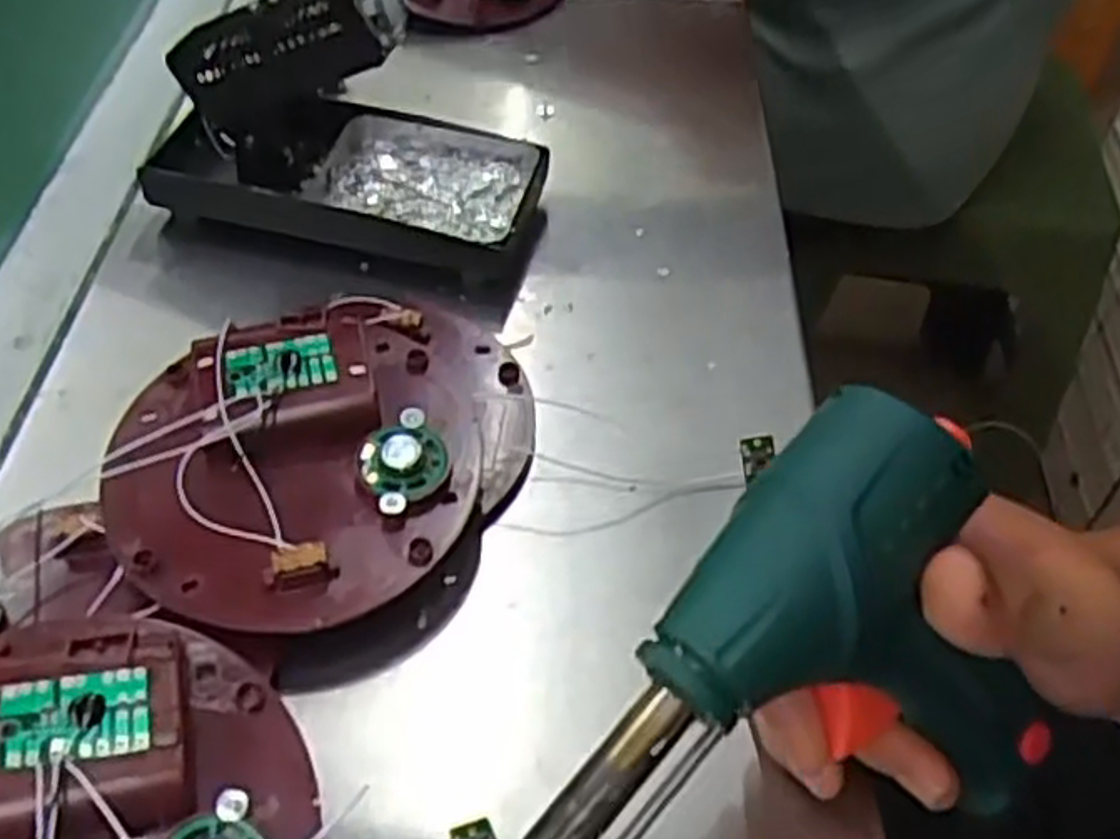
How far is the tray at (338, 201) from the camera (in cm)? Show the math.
Edge pixels: (173, 130), (538, 234)
Actual size ≈ 16.9 cm
Size in pixels = √((538 - 173)² + (234 - 130)²) = 380 px
Focal length ≈ 1090 px
Depth = focal length × actual size / size in pixels = 1090 × 16.9 / 380 = 48.5 cm
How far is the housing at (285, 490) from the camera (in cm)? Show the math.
Edge pixels: (102, 463), (481, 463)
Actual size ≈ 12.8 cm
Size in pixels = 481 - 102 = 379 px
Depth = focal length × actual size / size in pixels = 1090 × 12.8 / 379 = 36.8 cm
